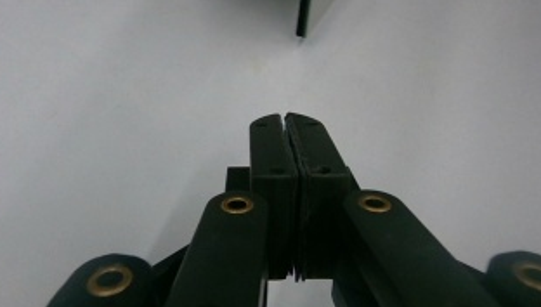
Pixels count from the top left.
(1) What depth does the camera see the spot at x=267, y=80 at? Reply in plain English.
Solution: It's roughly 17.7 cm from the lens.
(2) farther from camera: the spot at x=538, y=118 than the spot at x=35, y=219?
Solution: yes
(3) Determine the distance from the spot at x=35, y=219 to the spot at x=250, y=261. Reply in plain English.
Solution: 10.5 cm
(4) For this image, determine the depth of the spot at x=250, y=261. Reply in plain English.
Solution: Somewhere near 6.0 cm.
(5) What depth does the camera see the spot at x=368, y=226 at? Reply in plain English.
Solution: 6.9 cm, roughly.
(6) is the spot at x=273, y=71 behind the spot at x=65, y=261 depth-wise
Solution: yes
(7) Estimate the true distance between the spot at x=538, y=118 and the spot at x=273, y=71. Reply in plain English.
Solution: Straight line: 13.7 cm.
